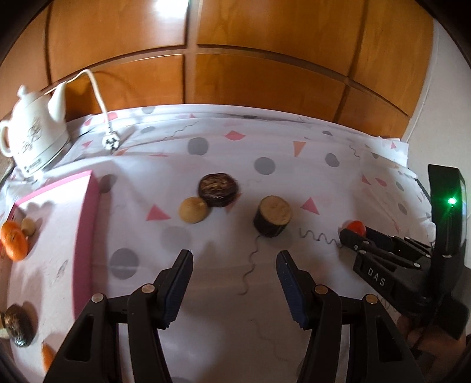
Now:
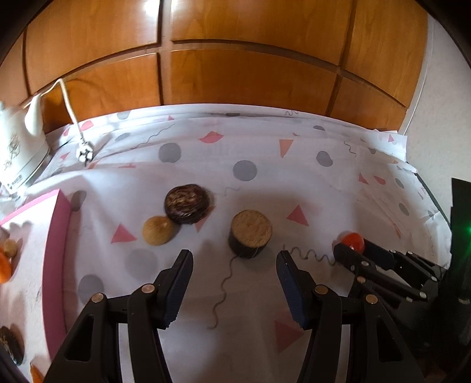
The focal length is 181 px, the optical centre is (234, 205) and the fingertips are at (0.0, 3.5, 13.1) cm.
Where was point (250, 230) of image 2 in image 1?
[274, 211]
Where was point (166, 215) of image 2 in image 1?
[200, 197]
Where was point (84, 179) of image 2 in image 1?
[115, 164]
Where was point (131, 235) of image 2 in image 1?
[165, 214]
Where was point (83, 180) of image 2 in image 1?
[113, 165]
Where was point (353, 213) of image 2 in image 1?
[357, 207]
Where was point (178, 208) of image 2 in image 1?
[212, 192]
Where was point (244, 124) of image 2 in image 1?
[262, 126]
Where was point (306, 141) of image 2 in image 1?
[316, 144]
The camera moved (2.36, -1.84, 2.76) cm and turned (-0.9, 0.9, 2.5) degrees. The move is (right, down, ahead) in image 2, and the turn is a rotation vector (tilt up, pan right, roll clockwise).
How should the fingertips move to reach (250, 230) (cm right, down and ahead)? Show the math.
Same point in image 1: (274, 211)
Lens distortion: small
With the camera's turn undone = (274, 211) rotated by (0.9, -0.9, -2.5) degrees = (271, 206)
Parallax in y = 206 - 230 = -24 px
Pixels from centre = 206 - 205 = 1 px
Depth = (focal length * move down - pixels from centre * move ahead) / parallax = (181 * (-1.84) - 1 * 2.76) / (-24) = (-333.04 - 2.76) / (-24) = -335.8 / (-24) = 14.0 cm
Right of the camera = (x - centre x) * depth / focal length = (250 - 234) * 14.0 / 181 = 1.2 cm
Down from the camera = (y - centre y) * depth / focal length = (230 - 205) * 14.0 / 181 = 1.9 cm
From the fingertips = (right, down, depth) - fingertips = (1.2, 1.9, 14.0) - (0.0, 3.5, 13.1) = (1.2, -1.6, 0.9) cm
Would closing now pinch that exact spot? maybe
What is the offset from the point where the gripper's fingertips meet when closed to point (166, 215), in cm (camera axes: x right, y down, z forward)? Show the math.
Same point in image 1: (200, 197)
Lens distortion: too large to triangulate
Depth by eye ~ 15.8 cm
Right of the camera ~ -6.2 cm
Down from the camera ~ 0.9 cm
From the fingertips = (right, down, depth) - fingertips = (-6.2, 0.9, 15.8) - (0.0, 3.5, 13.1) = (-6.2, -2.6, 2.7) cm
Would closing now pinch that exact spot? no
